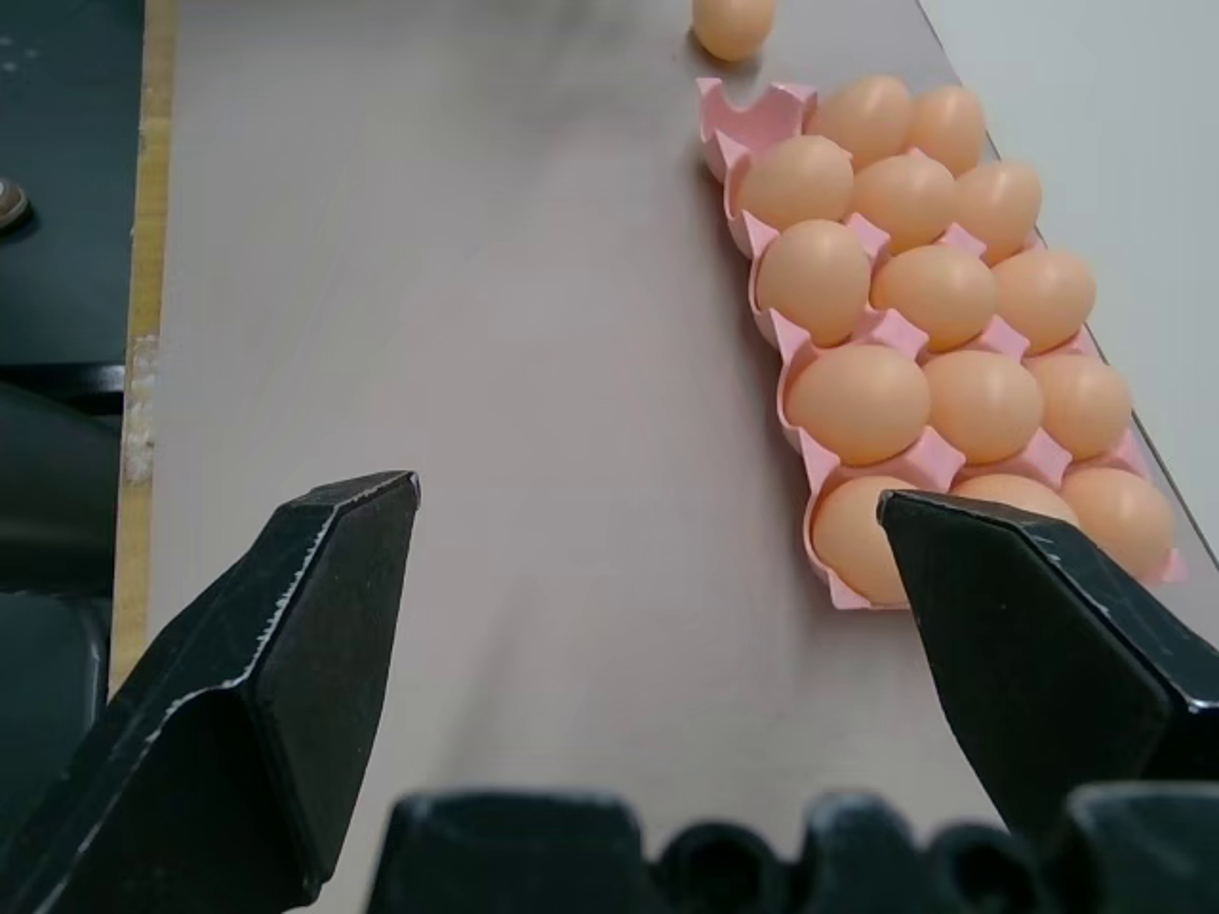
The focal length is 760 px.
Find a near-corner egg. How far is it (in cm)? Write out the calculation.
Position in the image: (861, 398)
Edges: (811, 362), (915, 439)
Apparent size = √((915 - 811)² + (439 - 362)²) = 129 px
Real size ≈ 4.1 cm
Depth = focal length · real size / apparent size = 760 · 4.1 / 129 = 24.2 cm
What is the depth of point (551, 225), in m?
0.295
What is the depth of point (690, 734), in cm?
21.6
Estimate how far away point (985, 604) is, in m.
0.080
